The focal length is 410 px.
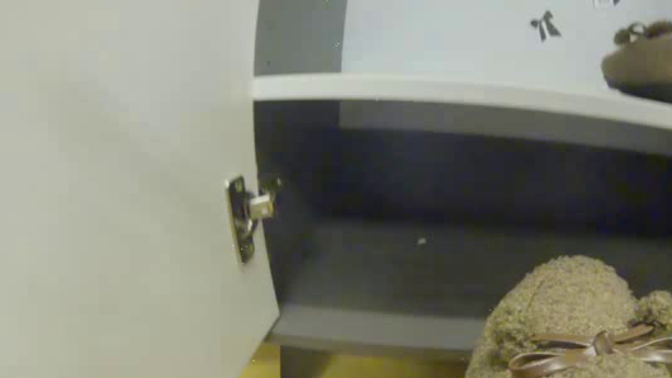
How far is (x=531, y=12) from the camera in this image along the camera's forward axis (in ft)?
1.28

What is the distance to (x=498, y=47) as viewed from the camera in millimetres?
423

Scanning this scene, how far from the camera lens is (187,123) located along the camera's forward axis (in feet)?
0.75

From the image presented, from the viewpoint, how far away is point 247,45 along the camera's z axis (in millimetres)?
273

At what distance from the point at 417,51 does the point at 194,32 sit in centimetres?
31.8

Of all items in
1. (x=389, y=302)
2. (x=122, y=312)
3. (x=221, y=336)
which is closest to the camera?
(x=122, y=312)

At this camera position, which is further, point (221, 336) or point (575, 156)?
point (575, 156)

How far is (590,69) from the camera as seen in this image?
1.267ft

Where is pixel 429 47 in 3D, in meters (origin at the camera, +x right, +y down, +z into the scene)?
(0.101, -0.196, 0.456)

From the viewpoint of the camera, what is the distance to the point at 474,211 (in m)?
0.48

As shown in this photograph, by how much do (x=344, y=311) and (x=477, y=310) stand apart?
0.12m

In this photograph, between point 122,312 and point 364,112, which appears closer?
point 122,312

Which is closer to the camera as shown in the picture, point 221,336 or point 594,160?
point 221,336

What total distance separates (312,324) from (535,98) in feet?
0.90

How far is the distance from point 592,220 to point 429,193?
8.49 inches

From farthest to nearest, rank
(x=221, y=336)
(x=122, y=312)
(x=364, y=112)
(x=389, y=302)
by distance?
(x=364, y=112), (x=389, y=302), (x=221, y=336), (x=122, y=312)

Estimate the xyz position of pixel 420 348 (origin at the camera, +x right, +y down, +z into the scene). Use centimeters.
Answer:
(6.2, 14.5, 29.7)

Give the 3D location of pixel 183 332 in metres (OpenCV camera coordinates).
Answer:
(-0.102, 0.095, 0.228)

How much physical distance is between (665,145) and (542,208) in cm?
19.1

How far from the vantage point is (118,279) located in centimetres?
18.2

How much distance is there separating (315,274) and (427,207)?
18.1 centimetres

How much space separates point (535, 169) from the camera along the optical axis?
443 millimetres

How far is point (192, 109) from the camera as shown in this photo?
0.23 meters
